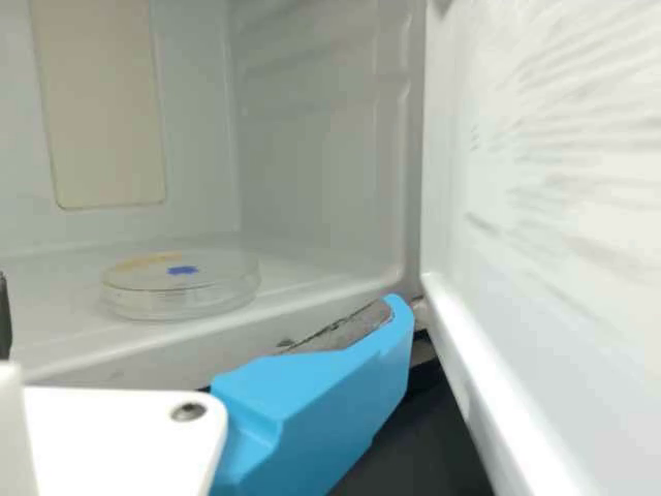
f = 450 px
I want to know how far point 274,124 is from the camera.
45 cm
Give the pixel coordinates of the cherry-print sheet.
not in this picture
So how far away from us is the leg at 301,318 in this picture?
no leg in this image
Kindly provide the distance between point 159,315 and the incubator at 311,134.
21 cm
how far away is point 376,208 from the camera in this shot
34 cm
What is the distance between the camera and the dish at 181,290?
32 cm
